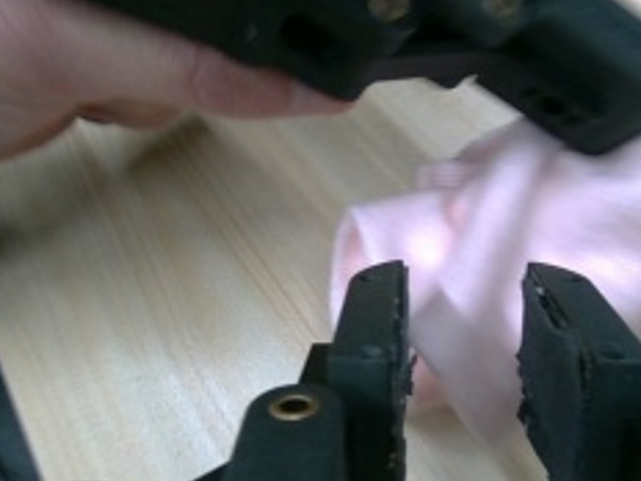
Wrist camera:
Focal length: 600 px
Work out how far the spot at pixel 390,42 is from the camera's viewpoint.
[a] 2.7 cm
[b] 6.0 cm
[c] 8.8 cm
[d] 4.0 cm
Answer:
c
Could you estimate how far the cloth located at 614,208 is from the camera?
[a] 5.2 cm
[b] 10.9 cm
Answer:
b
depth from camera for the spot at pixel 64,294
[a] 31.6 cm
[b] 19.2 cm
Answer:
b
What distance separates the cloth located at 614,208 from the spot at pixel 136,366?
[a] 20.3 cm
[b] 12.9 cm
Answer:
b
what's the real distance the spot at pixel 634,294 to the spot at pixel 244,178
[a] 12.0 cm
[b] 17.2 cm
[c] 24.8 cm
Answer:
a
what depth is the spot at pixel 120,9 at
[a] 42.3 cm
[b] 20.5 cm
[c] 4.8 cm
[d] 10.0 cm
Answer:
d
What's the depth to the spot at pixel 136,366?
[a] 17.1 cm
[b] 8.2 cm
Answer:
a
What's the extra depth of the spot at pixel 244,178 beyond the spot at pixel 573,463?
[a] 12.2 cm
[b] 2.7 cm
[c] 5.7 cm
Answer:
a
